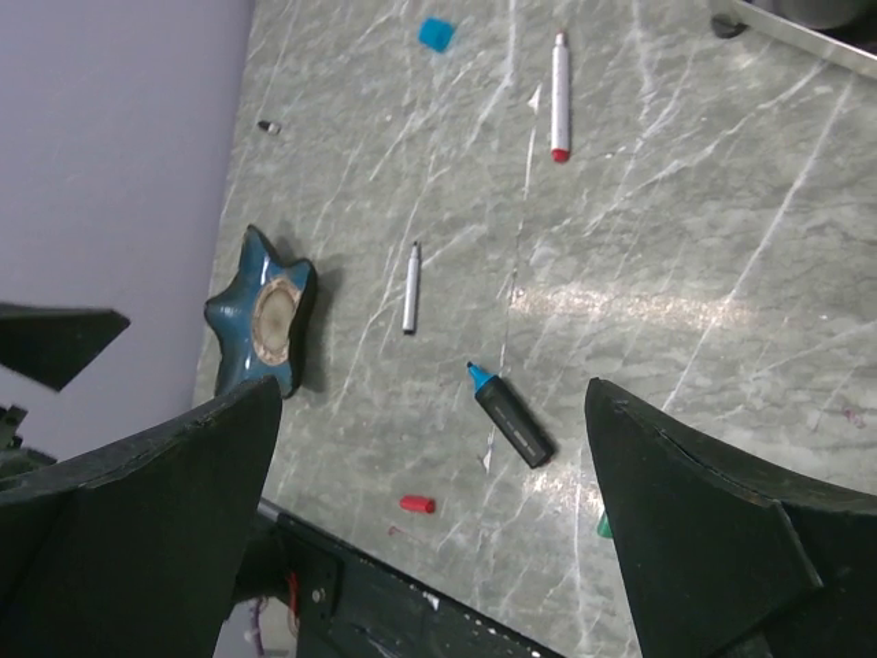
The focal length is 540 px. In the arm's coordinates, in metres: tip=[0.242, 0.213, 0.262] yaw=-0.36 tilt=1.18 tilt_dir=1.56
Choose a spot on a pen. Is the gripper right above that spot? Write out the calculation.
Pen: at (413, 284)
Where the gripper would land: (702, 407)
Error right in the image ≈ -0.242 m
Error up in the image ≈ 0.117 m
Image right, in the arm's axes = (cos(yaw), sin(yaw)) = (cos(-0.36), sin(-0.36)) = (0.936, -0.352)
Image up, in the arm's axes = (-sin(yaw), cos(yaw)) = (0.352, 0.936)
Move = error right * image right + error up * image up = -0.242 * (0.936, -0.352) + 0.117 * (0.352, 0.936) = (-0.185, 0.195) m
New position = tip + move = (0.242, 0.213) + (-0.185, 0.195) = (0.057, 0.408) m
Distance to move = sqrt((-0.185)^2 + 0.195^2) = 0.269 m
Lined up (within 0.02 m)? 0.269 >= 0.02, so no
